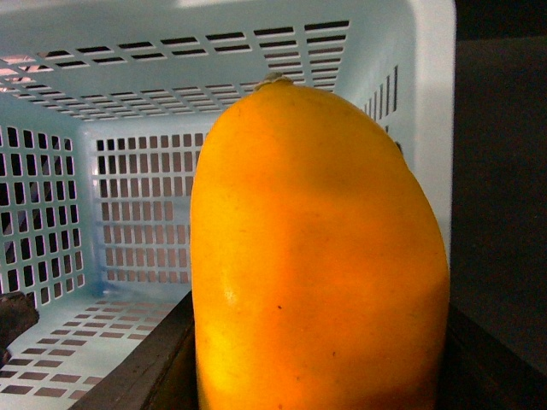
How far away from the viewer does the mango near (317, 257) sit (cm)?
6.1
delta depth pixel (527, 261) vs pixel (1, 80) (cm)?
7.8
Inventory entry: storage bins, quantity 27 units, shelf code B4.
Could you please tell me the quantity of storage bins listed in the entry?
27 units.
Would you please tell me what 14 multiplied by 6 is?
14 multiplied by 6 is 84.
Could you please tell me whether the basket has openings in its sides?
Yes, it does.
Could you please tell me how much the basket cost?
I'm sorry, but the photo can't show what the basket cost.
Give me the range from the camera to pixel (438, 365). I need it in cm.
7.2
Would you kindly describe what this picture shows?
A shiny orange-yellow object that looks like a fruit or vegetable is held up close to the camera, in front of a pale plastic basket with rows of slots.
